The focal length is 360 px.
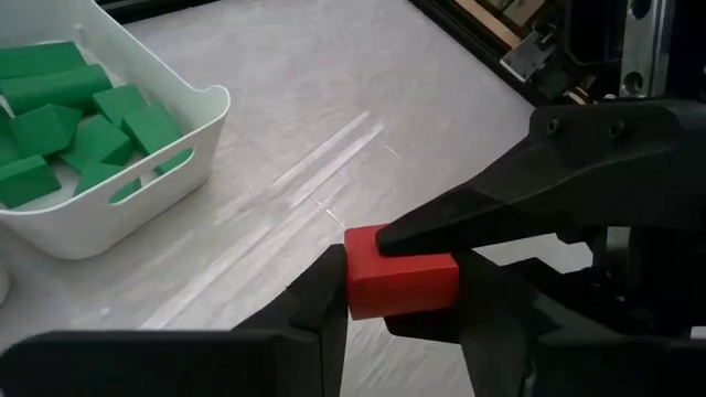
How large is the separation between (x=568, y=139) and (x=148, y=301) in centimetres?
24.9

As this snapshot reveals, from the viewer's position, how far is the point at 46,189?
0.234 metres

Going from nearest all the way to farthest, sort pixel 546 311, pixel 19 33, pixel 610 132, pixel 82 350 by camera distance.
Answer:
pixel 82 350, pixel 546 311, pixel 610 132, pixel 19 33

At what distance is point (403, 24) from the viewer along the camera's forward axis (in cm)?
52.8

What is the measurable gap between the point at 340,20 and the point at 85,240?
40.1 centimetres

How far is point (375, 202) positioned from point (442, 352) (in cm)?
14.3

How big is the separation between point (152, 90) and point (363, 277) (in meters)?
0.270

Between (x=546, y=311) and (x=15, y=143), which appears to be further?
(x=15, y=143)

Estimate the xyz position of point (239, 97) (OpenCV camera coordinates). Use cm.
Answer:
(-11.3, -10.1, 34.6)

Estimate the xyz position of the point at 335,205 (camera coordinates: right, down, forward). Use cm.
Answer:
(-1.8, 0.3, 32.4)

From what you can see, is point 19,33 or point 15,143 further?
point 19,33

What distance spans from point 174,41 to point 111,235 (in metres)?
0.223

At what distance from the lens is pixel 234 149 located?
0.314 m

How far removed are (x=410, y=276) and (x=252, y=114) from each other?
0.964 feet

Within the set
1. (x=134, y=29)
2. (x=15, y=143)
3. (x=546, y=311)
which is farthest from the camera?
(x=134, y=29)

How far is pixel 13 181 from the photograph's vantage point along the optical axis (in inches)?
8.47

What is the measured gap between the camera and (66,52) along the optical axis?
0.917 ft

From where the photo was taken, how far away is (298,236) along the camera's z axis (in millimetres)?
295

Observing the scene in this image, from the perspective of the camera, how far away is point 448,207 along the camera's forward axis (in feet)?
0.334

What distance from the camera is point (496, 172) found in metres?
0.109

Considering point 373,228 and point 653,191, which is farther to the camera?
point 373,228

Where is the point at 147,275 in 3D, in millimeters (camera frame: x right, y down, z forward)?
(-140, 49, 238)

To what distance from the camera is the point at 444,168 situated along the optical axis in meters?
0.403
